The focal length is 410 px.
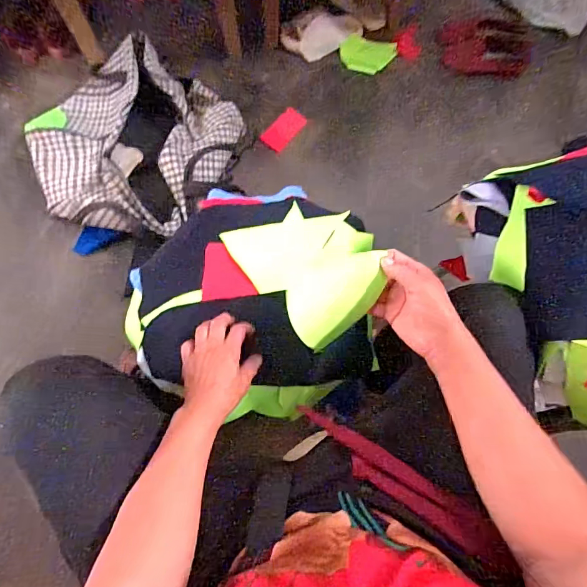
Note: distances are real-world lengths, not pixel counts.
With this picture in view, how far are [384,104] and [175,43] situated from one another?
57.6cm

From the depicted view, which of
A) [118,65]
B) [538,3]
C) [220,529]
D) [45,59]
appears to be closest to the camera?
[220,529]

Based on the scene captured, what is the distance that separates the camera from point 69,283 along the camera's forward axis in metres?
1.005

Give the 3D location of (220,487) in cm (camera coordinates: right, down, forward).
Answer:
(-7.9, 21.0, 43.9)

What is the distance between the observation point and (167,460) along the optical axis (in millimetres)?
417

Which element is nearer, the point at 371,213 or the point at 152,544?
the point at 152,544

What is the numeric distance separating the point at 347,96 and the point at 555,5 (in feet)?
2.234

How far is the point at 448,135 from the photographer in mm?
1086

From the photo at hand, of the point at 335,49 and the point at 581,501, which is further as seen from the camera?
the point at 335,49

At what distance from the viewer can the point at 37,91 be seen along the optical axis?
109.4 cm

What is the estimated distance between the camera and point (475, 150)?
3.442 ft

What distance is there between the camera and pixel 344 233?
2.026ft

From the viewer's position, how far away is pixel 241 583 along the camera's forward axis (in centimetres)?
31.2

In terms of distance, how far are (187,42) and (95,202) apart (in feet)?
1.627

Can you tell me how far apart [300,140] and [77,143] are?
0.552 metres

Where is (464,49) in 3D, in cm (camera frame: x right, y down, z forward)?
(50.0, -71.2, 118.3)

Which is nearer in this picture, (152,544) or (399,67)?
(152,544)

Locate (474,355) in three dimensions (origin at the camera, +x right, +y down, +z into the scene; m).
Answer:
(0.178, 0.061, 0.399)

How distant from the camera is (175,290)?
23.58 inches

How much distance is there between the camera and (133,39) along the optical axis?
3.172 ft

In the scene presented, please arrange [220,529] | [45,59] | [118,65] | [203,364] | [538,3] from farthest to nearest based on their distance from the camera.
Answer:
[538,3] > [45,59] > [118,65] > [203,364] > [220,529]

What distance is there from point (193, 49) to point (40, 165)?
48.2cm

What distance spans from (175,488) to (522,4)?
158.7cm
